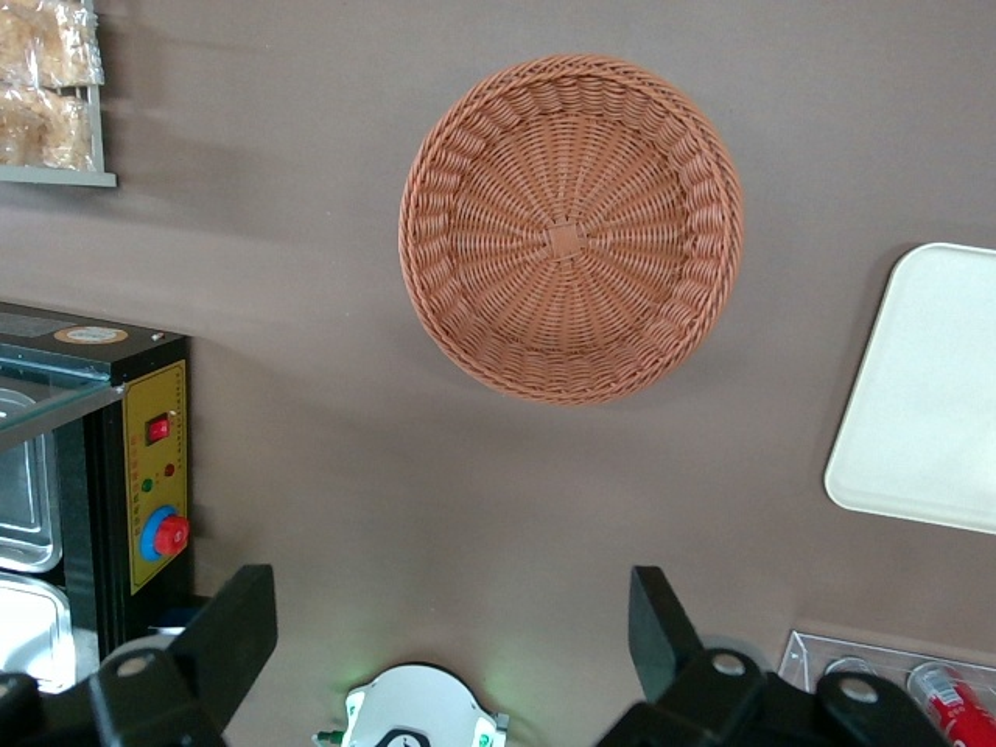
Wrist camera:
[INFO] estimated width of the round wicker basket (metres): 0.29
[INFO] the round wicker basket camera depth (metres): 0.55
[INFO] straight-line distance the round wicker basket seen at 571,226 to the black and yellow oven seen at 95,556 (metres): 0.55
